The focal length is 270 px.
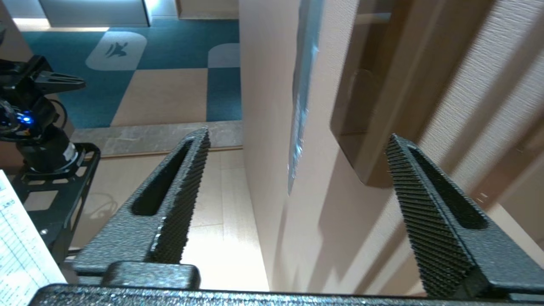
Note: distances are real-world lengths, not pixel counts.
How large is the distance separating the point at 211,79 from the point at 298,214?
1701 mm

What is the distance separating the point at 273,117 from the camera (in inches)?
21.39

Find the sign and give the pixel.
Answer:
[301, 98]

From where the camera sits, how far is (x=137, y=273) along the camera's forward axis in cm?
6.1

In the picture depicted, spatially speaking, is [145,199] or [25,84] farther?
[25,84]

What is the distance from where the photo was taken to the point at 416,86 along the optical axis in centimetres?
13.6

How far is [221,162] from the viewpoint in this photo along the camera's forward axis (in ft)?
4.471

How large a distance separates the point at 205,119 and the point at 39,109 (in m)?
1.105

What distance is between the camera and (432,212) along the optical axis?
0.088m

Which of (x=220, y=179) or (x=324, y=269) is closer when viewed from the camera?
(x=324, y=269)

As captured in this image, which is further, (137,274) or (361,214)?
(361,214)

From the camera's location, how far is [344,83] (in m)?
0.197

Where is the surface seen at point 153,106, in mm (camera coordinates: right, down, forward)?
(-748, -298, 1703)

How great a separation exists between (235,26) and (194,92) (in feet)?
4.194

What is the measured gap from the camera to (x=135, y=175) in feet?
4.253

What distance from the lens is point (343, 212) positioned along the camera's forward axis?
0.919 ft

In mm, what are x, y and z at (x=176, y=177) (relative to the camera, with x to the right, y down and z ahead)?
(-33, 8, 93)

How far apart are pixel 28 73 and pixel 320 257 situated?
1.848 ft
